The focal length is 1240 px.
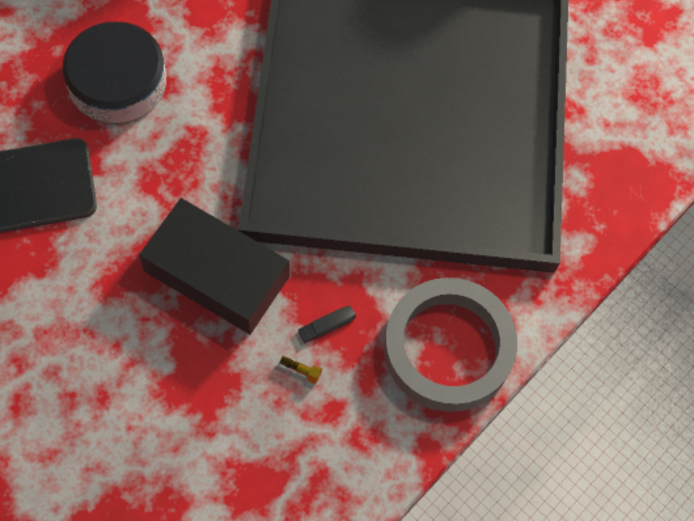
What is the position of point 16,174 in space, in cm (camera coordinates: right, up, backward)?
(-27.5, 7.1, -102.6)

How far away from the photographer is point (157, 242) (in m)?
0.978

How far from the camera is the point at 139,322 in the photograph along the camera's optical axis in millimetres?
991

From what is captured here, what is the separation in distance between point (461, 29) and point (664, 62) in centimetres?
18.3

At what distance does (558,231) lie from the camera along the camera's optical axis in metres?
1.010

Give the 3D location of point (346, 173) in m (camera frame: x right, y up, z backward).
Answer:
(-0.001, 0.074, -1.043)

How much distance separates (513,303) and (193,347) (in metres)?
0.262

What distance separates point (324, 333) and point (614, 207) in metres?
0.271

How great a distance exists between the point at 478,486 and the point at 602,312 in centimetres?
31.8

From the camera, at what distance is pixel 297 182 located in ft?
3.407

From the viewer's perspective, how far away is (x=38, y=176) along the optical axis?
102.6 cm

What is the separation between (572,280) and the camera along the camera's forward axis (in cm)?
101.8

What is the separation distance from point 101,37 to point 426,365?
390mm

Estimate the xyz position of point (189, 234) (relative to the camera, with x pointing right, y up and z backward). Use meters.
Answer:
(-0.125, 0.020, -0.981)

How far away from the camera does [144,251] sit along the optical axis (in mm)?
974

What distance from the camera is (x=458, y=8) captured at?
110.8cm

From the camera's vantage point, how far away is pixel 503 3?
3.649 feet
